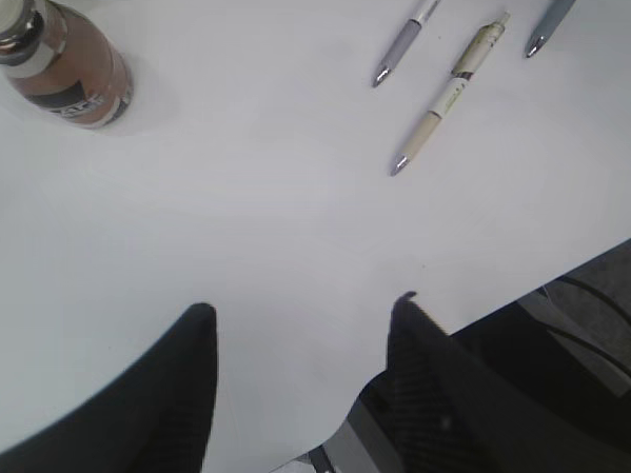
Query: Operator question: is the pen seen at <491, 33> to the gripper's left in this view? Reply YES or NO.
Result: NO
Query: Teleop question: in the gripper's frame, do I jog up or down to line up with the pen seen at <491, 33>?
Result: You'd move up.
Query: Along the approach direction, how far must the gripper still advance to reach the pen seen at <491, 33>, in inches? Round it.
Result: 12 inches along the approach axis.
